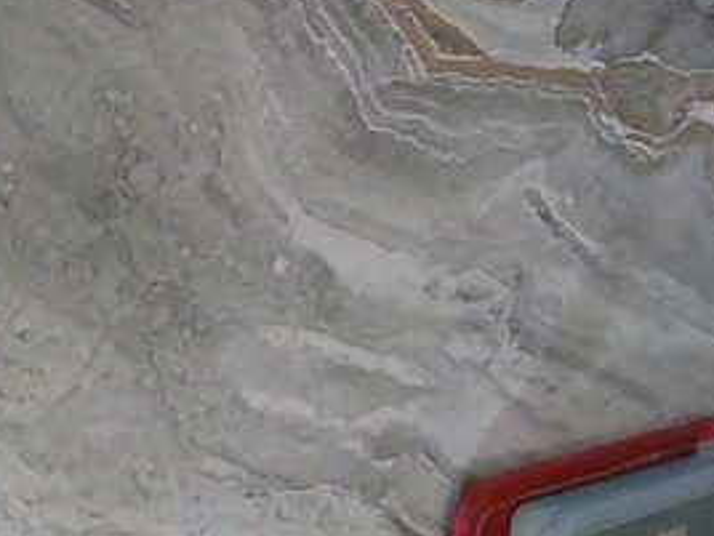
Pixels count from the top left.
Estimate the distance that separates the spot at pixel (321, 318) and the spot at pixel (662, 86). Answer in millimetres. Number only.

71

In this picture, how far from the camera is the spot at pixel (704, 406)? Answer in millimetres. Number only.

208

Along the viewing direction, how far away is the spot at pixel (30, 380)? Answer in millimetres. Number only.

130

